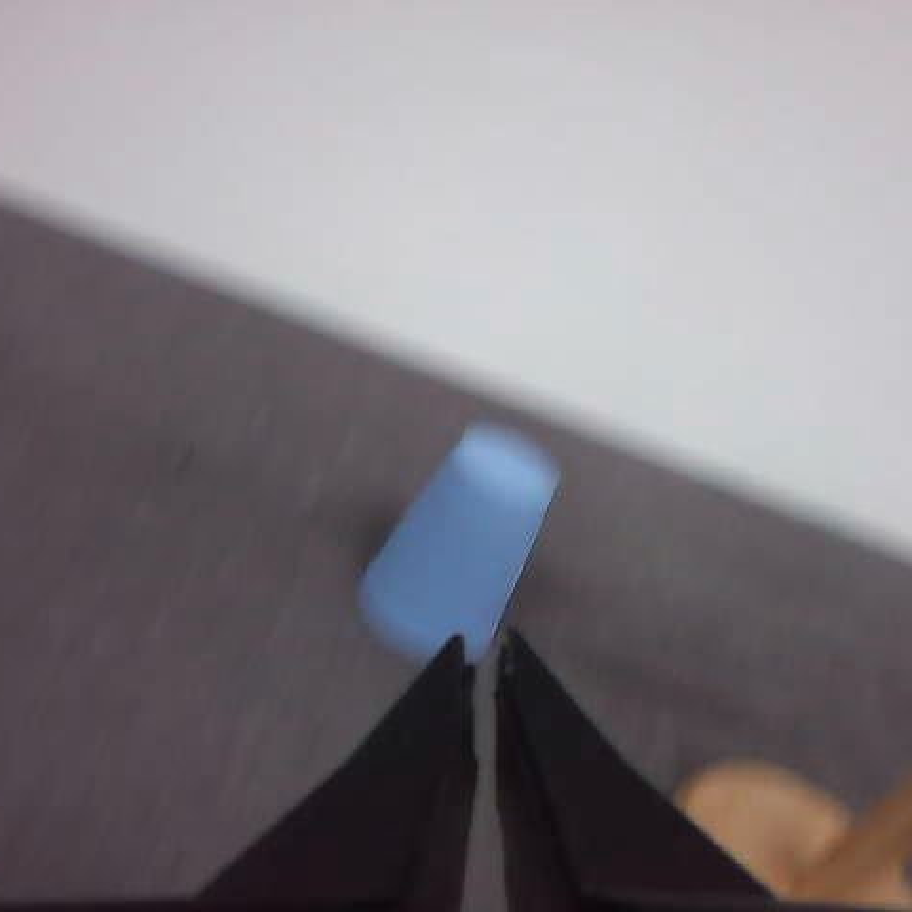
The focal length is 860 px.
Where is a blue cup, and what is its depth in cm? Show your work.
Position in the image: (441, 580)
Endpoints: (402, 515), (520, 574)
Apparent size = sqrt((520 - 402)^2 + (574 - 515)^2) = 132 px
Real size: about 7.3 cm
Depth = focal length * real size / apparent size = 860 * 7.3 / 132 = 47.6 cm
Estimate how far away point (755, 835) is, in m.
0.462
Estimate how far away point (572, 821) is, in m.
0.079
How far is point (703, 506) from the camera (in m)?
0.830
